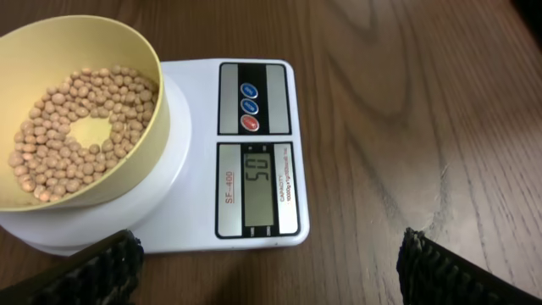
Which is the closer of the two, pixel (388, 94) or pixel (168, 219)? Tell me briefly.
Pixel (168, 219).

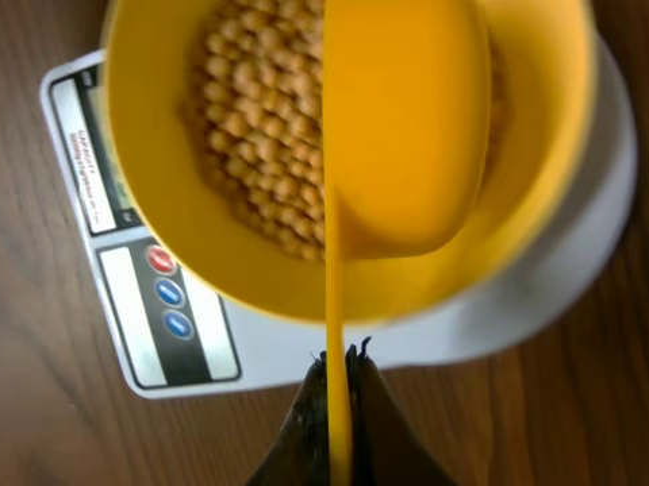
Which is the closer of the two, pixel (352, 111) or pixel (77, 146)? Tell me briefly.
Pixel (352, 111).

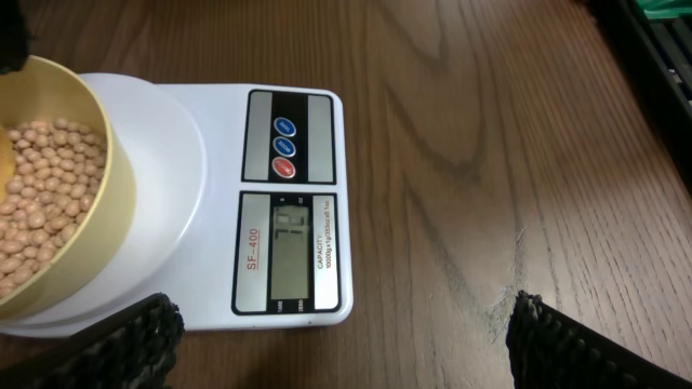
Which is the closer of the two, pixel (44, 171) or pixel (456, 78)? Tell me briefly.
Pixel (44, 171).

